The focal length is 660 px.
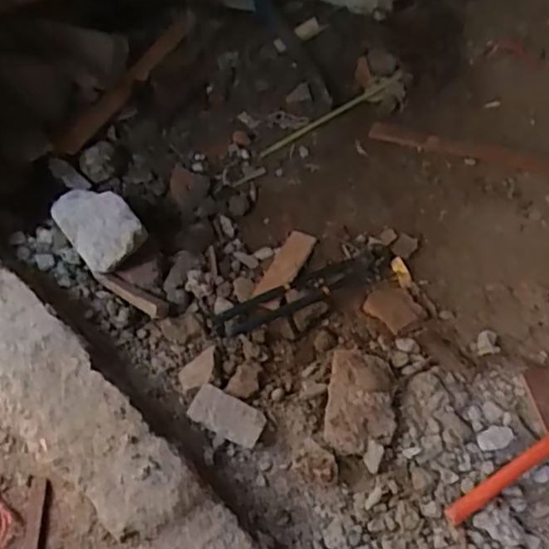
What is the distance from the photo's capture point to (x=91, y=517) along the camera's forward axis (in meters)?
0.648

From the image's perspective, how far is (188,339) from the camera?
721 millimetres

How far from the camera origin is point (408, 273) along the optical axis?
0.775m

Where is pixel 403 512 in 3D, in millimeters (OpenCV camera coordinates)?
(122, 225, 611)

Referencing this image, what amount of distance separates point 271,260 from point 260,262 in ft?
0.047

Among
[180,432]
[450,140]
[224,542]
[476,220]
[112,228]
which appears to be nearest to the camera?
[224,542]

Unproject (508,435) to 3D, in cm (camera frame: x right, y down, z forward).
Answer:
(23.2, 16.0, 63.9)

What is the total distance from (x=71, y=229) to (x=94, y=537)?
326 millimetres

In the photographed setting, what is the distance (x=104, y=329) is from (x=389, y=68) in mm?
559

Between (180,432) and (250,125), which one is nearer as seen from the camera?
(180,432)

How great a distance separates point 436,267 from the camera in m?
0.781

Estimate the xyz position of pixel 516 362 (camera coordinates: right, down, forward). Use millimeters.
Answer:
(260, 94, 698)

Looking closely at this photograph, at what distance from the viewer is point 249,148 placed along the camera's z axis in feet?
2.956

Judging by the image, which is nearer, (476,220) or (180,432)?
(180,432)

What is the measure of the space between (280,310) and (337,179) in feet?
0.777

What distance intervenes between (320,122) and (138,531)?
599 mm

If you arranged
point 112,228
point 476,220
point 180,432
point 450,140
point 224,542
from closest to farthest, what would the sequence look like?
point 224,542, point 180,432, point 112,228, point 476,220, point 450,140

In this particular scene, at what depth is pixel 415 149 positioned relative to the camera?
35.20 inches

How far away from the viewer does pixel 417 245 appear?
31.40 inches

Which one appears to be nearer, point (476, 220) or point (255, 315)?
point (255, 315)

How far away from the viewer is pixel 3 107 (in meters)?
0.911

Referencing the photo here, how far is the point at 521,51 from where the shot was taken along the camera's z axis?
1010 mm

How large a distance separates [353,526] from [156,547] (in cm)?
18.3
